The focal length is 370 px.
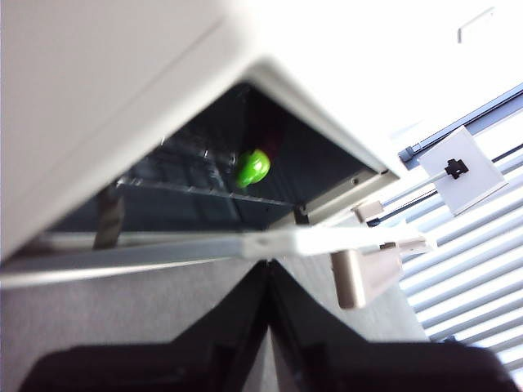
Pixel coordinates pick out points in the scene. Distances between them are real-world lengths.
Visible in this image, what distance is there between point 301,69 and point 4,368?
0.705 ft

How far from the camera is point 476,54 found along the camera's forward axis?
1.078m

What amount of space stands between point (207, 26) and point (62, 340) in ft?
0.705

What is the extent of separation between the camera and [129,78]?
0.377ft

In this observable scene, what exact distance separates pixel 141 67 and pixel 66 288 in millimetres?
194

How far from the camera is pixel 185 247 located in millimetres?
131

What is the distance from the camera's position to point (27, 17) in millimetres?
130

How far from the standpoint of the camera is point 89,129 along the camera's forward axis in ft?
0.405

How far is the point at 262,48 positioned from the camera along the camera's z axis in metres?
0.109

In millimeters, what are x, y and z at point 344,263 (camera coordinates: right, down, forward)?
(37, 32, 179)

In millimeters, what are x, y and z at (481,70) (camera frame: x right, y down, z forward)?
(677, -400, 1185)

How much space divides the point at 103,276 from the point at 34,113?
17.3cm

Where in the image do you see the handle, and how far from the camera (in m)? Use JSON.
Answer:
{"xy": [361, 274], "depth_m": 0.179}

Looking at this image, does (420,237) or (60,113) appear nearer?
(60,113)

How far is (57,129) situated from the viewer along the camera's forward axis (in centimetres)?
12.9

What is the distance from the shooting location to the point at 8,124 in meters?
0.139

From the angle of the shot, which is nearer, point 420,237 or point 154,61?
point 154,61

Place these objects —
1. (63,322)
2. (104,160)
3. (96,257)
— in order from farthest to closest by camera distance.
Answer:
1. (63,322)
2. (96,257)
3. (104,160)
